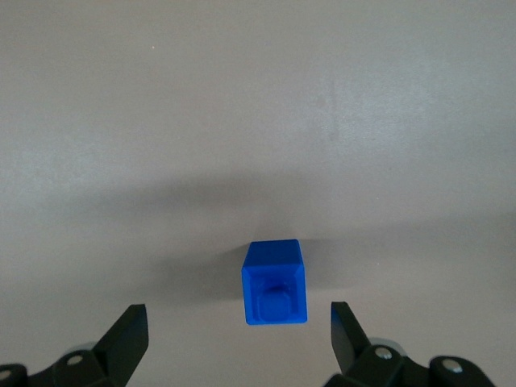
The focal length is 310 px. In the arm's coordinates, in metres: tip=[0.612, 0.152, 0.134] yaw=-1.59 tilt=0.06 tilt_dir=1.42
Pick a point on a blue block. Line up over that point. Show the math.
Blue block: at (272, 269)
Going straight down, the gripper lands at: (261, 232)
Gap right in the image ~ 0.012 m
Gap up in the image ~ -0.012 m
Image right, in the arm's axes = (cos(yaw), sin(yaw)) = (cos(-1.59), sin(-1.59)) = (-0.019, -1.000)
Image up, in the arm's axes = (-sin(yaw), cos(yaw)) = (1.000, -0.019)
Move = gap right * image right + gap up * image up = 0.012 * (-0.019, -1.000) + (-0.012) * (1.000, -0.019) = (-0.012, -0.012) m
Target = tip + move = (0.612, 0.152) + (-0.012, -0.012) = (0.600, 0.140) m
Distance to move = sqrt((-0.012)**2 + (-0.012)**2) = 0.017 m
Lined up before the move (within 0.02 m)? 0.017 < 0.02, so yes
